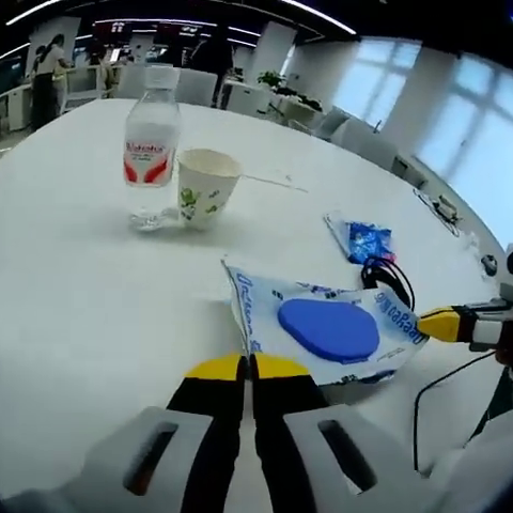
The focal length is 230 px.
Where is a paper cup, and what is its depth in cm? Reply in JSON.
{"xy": [204, 187], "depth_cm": 22.2}
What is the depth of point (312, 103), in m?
2.786
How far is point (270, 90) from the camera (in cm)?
276.7
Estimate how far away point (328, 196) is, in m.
0.467
